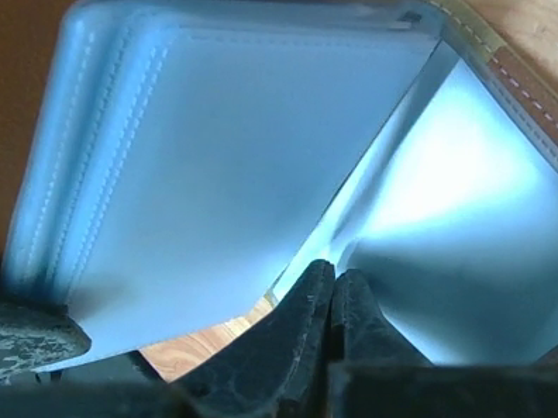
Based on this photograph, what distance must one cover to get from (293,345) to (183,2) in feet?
0.171

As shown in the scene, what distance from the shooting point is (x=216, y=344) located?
0.696 feet

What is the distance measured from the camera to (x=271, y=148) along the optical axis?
11.1 centimetres

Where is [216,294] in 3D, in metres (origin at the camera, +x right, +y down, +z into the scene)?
(-0.014, 0.020, 0.145)

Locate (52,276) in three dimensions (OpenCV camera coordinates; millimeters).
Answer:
(-39, 12, 112)

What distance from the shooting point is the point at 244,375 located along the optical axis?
8.2cm

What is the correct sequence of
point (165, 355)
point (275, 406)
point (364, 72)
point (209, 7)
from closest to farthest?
point (275, 406) < point (209, 7) < point (364, 72) < point (165, 355)

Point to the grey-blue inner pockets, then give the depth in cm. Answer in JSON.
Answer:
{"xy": [220, 135], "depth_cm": 10.1}

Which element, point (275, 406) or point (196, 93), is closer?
point (275, 406)

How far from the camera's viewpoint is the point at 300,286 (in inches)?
5.07

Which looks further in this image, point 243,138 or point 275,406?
point 243,138

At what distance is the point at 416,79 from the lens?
0.121m

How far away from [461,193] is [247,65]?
0.054 m

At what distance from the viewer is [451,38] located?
11.4cm

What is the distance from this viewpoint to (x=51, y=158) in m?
0.095

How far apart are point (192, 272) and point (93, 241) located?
2.9cm

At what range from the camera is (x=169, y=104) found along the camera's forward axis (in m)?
0.091

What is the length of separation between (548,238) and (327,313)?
0.044 m
